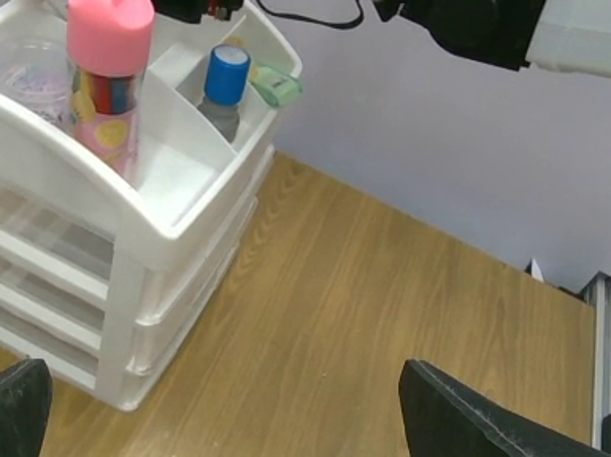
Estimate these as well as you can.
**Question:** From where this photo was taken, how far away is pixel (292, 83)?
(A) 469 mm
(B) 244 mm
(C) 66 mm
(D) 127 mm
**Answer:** (A)

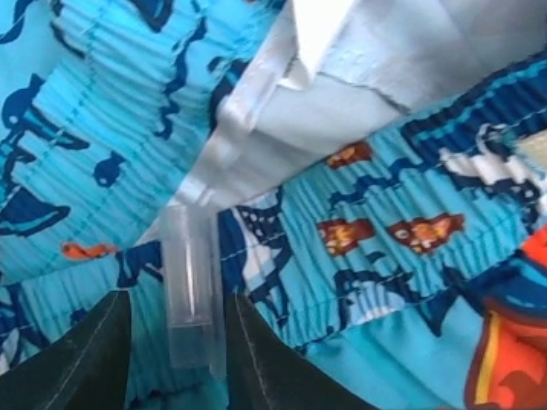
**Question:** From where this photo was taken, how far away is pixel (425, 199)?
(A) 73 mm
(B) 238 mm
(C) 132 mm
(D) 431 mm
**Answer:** (C)

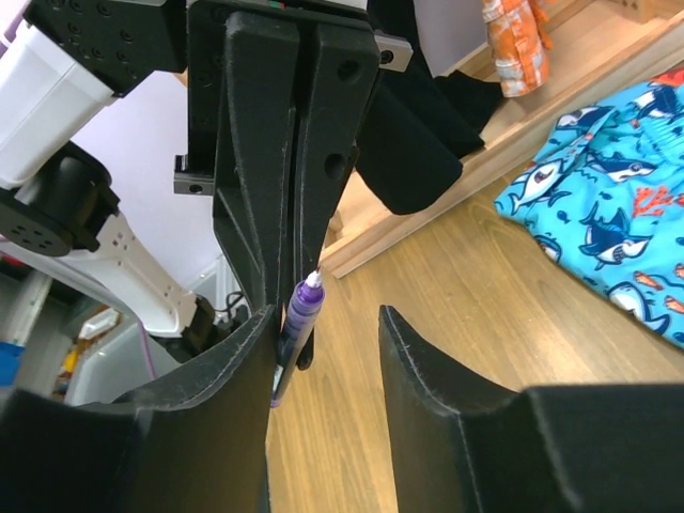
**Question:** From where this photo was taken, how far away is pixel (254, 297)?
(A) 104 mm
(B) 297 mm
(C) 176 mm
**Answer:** (C)

